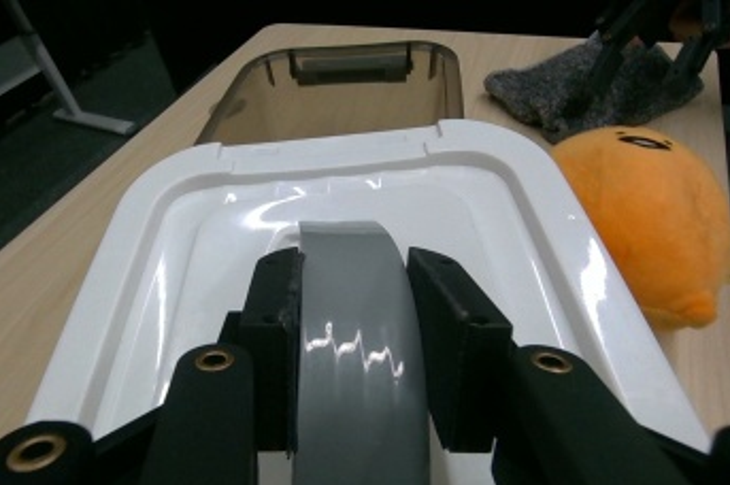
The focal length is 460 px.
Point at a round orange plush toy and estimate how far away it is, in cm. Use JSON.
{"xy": [656, 228], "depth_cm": 24.3}
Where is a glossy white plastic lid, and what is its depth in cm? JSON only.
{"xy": [181, 245], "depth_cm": 20.6}
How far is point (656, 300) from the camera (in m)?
0.25
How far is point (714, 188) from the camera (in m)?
0.27
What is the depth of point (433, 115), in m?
0.36
